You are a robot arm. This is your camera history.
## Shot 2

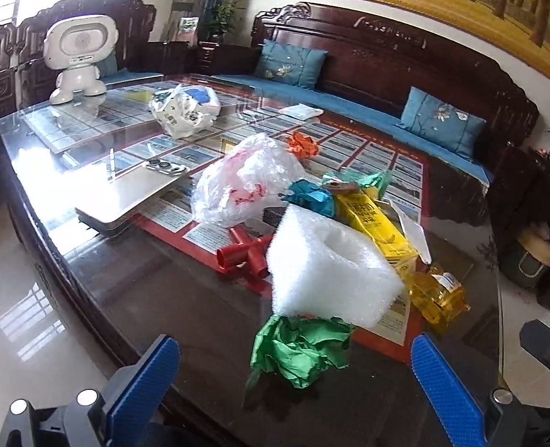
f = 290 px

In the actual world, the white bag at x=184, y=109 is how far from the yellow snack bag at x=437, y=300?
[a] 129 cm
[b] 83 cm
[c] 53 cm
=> [c]
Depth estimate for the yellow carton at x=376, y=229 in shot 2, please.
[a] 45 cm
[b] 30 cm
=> [b]
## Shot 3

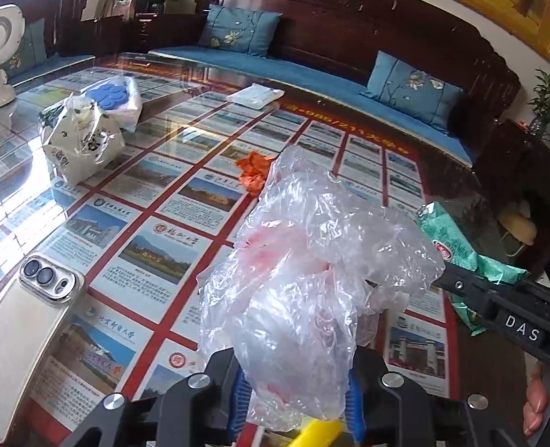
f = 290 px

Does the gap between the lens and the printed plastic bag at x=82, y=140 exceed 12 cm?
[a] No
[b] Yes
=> [b]
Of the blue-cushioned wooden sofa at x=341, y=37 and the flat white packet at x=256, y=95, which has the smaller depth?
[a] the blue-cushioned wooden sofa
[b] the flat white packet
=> [b]
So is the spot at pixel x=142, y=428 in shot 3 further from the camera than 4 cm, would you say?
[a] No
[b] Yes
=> [b]
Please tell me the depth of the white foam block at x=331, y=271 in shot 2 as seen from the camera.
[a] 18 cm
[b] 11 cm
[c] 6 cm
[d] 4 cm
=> [a]
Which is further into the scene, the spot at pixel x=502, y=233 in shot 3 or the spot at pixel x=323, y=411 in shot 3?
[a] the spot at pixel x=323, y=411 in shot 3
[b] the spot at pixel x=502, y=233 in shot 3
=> [b]
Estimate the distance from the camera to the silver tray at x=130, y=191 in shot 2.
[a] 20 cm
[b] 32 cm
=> [b]
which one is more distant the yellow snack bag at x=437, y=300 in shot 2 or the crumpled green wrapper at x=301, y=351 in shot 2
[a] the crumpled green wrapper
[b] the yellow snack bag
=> [b]
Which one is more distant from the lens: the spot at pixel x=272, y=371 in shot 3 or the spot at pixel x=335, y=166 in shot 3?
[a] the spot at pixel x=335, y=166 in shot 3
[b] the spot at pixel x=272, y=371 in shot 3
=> [a]
